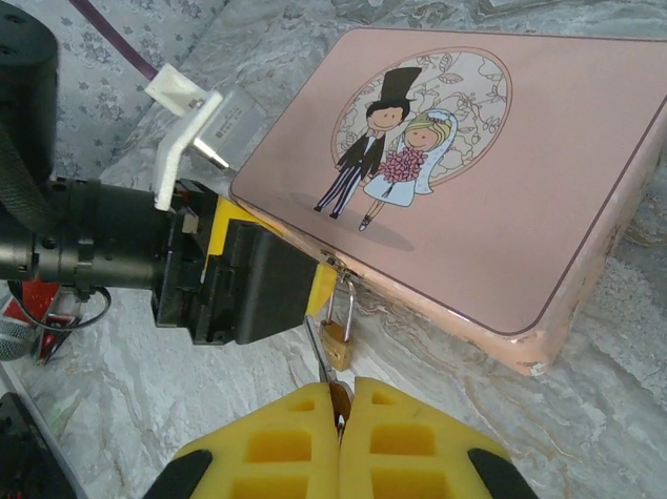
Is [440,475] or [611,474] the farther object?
[611,474]

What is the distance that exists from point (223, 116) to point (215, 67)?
0.467 m

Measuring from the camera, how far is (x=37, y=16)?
56.7 centimetres

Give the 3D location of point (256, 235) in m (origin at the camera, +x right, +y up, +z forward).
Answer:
(-0.037, 0.007, 0.199)

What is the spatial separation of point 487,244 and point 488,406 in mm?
108

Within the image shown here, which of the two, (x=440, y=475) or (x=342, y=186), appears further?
(x=342, y=186)

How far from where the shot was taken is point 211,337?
7.97 inches

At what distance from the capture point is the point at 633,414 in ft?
0.696

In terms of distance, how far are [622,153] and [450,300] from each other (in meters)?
0.105

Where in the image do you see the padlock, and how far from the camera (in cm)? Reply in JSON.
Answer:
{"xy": [337, 346], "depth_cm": 28.5}

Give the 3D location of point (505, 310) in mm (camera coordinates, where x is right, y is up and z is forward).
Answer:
(77, -27, 183)

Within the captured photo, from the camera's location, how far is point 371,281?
9.09 inches

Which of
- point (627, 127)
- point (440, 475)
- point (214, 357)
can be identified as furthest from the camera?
point (214, 357)

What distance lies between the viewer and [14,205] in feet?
0.553

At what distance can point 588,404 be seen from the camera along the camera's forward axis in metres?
0.223

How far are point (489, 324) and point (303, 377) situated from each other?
17.1cm

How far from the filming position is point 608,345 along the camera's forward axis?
231 millimetres

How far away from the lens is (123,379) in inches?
15.91
